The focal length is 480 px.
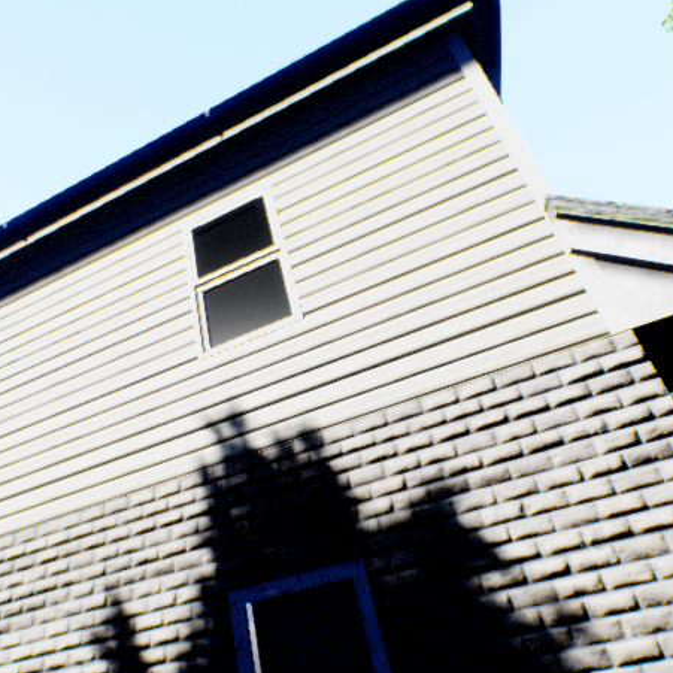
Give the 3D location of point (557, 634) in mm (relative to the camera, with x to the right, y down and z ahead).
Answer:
(1230, 1675, 2658)

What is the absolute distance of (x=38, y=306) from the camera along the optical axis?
5.22 metres

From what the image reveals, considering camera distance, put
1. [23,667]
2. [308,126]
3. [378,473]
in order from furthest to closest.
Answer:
[308,126], [23,667], [378,473]

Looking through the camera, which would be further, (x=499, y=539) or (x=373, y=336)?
(x=373, y=336)

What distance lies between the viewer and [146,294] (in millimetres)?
4732

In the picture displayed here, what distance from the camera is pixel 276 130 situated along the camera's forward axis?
5.04 metres

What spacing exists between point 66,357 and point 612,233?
4926 mm

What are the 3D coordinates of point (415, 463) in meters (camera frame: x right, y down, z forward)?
(0.53, 0.88, 3.27)

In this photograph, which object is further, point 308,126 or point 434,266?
point 308,126

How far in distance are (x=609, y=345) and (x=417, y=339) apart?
123 cm

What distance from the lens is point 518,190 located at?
3.87m

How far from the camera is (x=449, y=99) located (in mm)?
4448

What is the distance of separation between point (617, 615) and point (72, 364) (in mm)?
4867

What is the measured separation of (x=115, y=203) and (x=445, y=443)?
4.41 meters

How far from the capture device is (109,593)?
3.58m

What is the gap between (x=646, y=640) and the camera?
254cm

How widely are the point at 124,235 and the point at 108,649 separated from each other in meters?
3.99

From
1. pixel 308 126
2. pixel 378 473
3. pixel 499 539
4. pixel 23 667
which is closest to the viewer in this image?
pixel 499 539

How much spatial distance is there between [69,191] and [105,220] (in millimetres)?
457

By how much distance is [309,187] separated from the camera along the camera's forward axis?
15.0ft

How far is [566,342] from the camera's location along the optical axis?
3292 mm

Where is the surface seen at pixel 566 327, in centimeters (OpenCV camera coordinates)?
(153, -5, 333)
